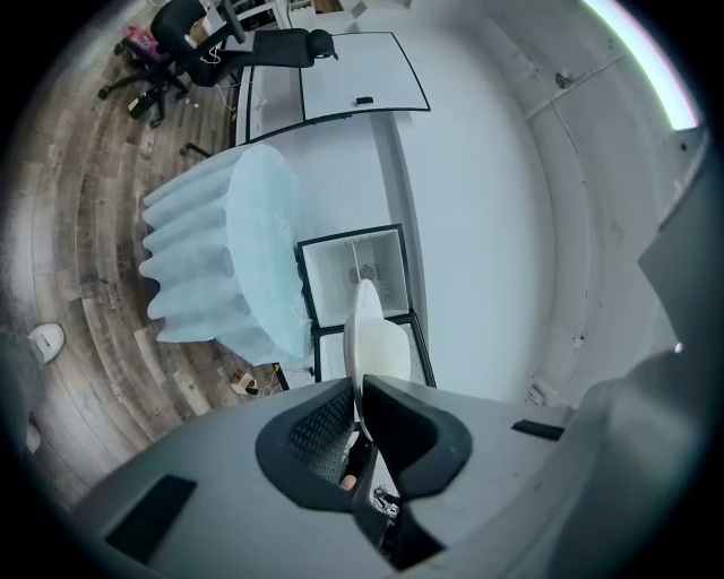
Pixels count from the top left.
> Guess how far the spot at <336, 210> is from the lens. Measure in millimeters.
~1199 mm.
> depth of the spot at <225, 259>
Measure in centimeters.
~31.6 cm.
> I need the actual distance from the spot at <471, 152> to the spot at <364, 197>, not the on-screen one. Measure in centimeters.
~95.1 cm.
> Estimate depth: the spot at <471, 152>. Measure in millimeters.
~995 mm.
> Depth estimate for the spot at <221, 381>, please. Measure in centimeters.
~83.2 cm.
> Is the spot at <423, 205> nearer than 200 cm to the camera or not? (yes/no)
Yes.
